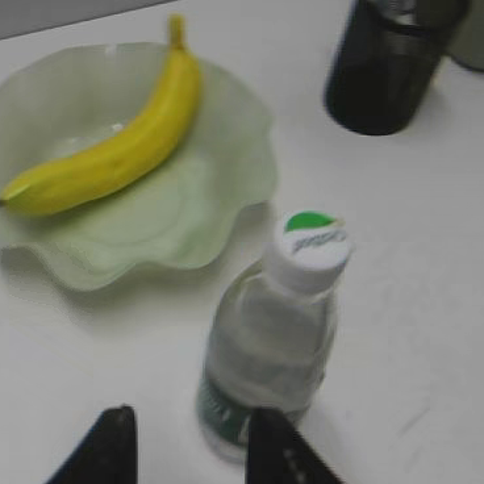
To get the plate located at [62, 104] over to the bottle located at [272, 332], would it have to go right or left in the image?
Right

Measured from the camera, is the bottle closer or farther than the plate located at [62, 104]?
Closer

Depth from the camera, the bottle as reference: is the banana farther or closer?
Farther

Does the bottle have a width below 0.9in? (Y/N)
N

